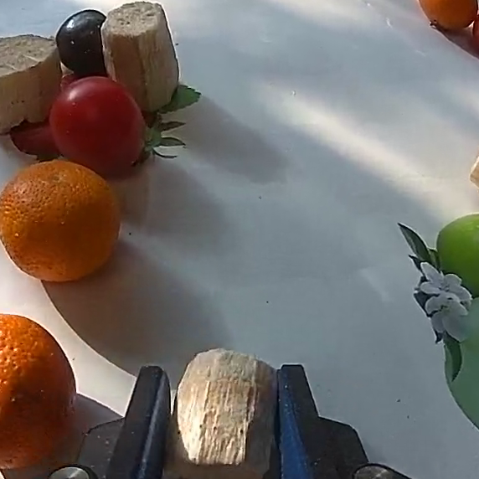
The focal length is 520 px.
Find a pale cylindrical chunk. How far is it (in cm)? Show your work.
Pixel: (228, 392)
Edge pixels: (175, 410), (273, 424)
Span in pixels = √((273 - 175)² + (424 - 410)²) = 99 px
Real span ≈ 2.2 cm
Depth = focal length · real span / span in pixels = 520 · 2.2 / 99 = 11.6 cm
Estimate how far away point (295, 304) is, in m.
0.153
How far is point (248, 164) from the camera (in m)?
0.183
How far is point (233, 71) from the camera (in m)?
0.214
